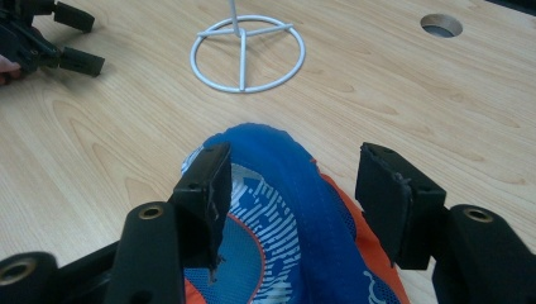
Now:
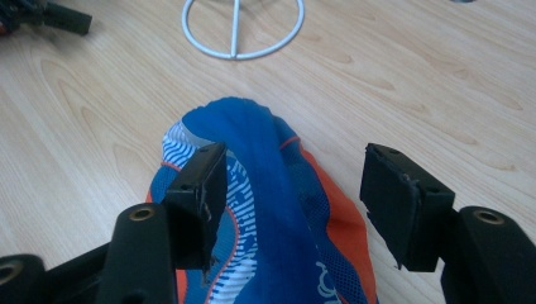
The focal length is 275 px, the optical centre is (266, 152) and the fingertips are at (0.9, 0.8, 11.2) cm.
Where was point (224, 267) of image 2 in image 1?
[254, 294]
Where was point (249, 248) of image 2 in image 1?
[279, 272]
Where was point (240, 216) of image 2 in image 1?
[264, 241]
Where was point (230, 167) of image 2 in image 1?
[252, 190]
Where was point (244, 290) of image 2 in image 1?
out of view
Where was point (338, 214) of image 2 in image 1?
[363, 233]
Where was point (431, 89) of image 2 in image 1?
[432, 112]
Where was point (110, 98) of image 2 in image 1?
[122, 133]
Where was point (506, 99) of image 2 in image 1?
[502, 118]
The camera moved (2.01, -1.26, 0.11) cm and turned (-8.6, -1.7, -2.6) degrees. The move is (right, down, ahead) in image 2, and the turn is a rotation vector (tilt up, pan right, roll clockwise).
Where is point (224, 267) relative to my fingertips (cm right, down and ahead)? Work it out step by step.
In image 1: (254, 294)
Lens distortion: small
With the camera's turn undone = (254, 294) rotated by (8.6, 1.7, 2.6) degrees = (258, 245)
Disparity in x = 258 − 224 = 34 px
Pixels from centre = 258 − 266 = -8 px
Depth = (focal length × move right − pixels from centre × move ahead) / disparity = (275 × 2.01 − (-8) × 0.11) / 34 = (552.75 − (-0.88)) / 34 = 553.63 / 34 = 16.3 cm
Right of the camera = (x − centre x) × depth / focal length = (224 − 266) × 16.3 / 275 = -2.5 cm
Down from the camera = (y − centre y) × depth / focal length = (267 − 152) × 16.3 / 275 = 6.8 cm
From the fingertips = (right, down, depth) − fingertips = (-2.5, 6.8, 16.3) − (0.9, 0.8, 11.2) = (-3.4, 6.0, 5.1) cm
Would the fingertips close on that exact spot? no
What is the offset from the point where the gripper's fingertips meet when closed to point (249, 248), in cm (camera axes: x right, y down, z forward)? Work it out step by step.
In image 1: (279, 272)
Lens distortion: small
With the camera's turn undone = (279, 272) rotated by (8.6, 1.7, 2.6) degrees = (282, 226)
Disparity in x = 282 − 249 = 33 px
Pixels from centre = 282 − 266 = 16 px
Depth = (focal length × move right − pixels from centre × move ahead) / disparity = (275 × 2.01 − 16 × 0.11) / 33 = (552.75 − 1.76) / 33 = 550.99 / 33 = 16.7 cm
Right of the camera = (x − centre x) × depth / focal length = (249 − 266) × 16.7 / 275 = -1.0 cm
Down from the camera = (y − centre y) × depth / focal length = (248 − 152) × 16.7 / 275 = 5.8 cm
From the fingertips = (right, down, depth) − fingertips = (-1.0, 5.8, 16.7) − (0.9, 0.8, 11.2) = (-1.9, 5.0, 5.5) cm
Would the fingertips close on that exact spot? no
